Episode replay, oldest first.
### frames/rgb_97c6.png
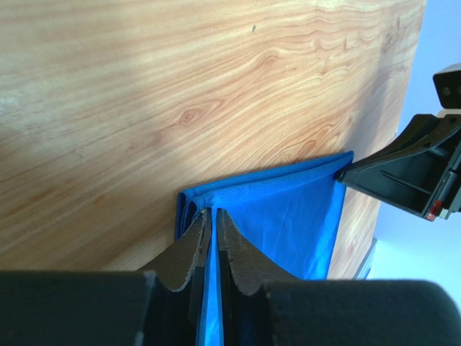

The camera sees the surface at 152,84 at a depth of 11.0 cm.
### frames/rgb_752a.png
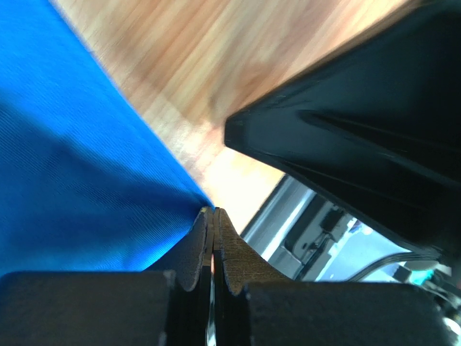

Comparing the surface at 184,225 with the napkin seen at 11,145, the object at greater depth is the surface at 184,225.
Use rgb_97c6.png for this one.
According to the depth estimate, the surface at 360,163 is 30.9 cm from the camera.
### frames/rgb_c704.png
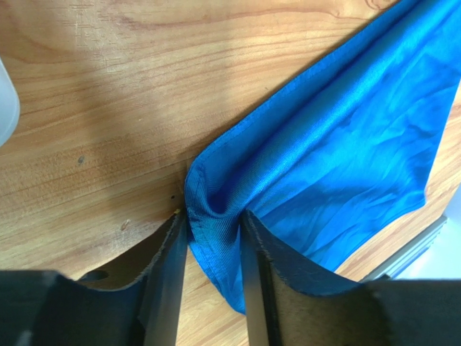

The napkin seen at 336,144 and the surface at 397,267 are 48.2 cm apart.
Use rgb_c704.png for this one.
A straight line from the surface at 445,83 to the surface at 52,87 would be 27.0 cm long.
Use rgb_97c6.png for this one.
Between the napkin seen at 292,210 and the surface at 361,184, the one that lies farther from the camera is the surface at 361,184.
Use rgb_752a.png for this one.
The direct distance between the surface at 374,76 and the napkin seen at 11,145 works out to 10.2 cm.
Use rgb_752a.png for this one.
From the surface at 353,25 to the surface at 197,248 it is 15.9 cm.
